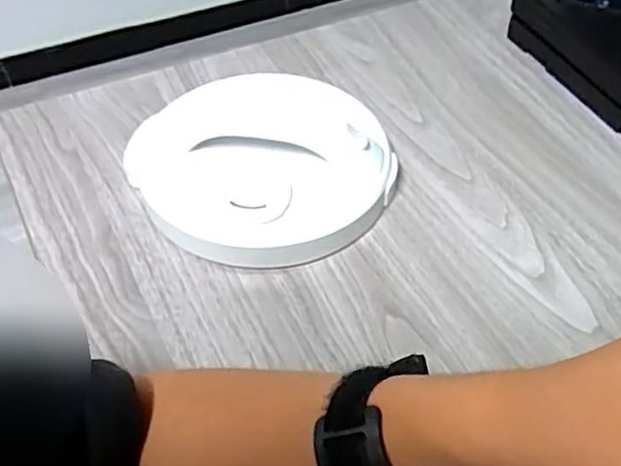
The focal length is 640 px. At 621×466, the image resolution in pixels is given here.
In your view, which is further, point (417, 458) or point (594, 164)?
point (594, 164)

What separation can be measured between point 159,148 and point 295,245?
0.154 meters

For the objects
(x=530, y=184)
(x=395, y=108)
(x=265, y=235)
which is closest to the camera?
(x=265, y=235)

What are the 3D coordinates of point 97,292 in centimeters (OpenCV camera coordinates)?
(-15.2, 4.4, 48.1)

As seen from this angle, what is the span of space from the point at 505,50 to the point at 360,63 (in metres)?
0.154

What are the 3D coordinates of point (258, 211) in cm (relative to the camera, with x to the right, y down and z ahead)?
(-3.7, -1.5, 48.2)

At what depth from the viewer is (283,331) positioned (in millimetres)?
456

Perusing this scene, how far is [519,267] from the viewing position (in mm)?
480

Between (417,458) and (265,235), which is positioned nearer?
(417,458)

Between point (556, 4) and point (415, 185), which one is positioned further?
point (556, 4)

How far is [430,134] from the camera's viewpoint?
58.2 cm

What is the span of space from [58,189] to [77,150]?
0.132ft

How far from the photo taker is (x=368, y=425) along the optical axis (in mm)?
248

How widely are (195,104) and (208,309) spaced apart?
0.189 m

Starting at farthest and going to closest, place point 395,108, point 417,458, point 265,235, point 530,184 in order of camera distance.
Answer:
1. point 395,108
2. point 530,184
3. point 265,235
4. point 417,458

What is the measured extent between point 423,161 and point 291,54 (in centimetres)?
19.9

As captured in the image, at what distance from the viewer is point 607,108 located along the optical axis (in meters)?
0.589

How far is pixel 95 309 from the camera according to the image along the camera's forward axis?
476mm

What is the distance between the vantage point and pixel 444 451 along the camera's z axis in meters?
0.220

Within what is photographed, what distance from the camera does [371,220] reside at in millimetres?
501

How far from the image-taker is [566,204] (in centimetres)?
51.5

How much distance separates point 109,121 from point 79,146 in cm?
3.8

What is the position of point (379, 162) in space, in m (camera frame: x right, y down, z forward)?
(0.055, -0.056, 0.509)
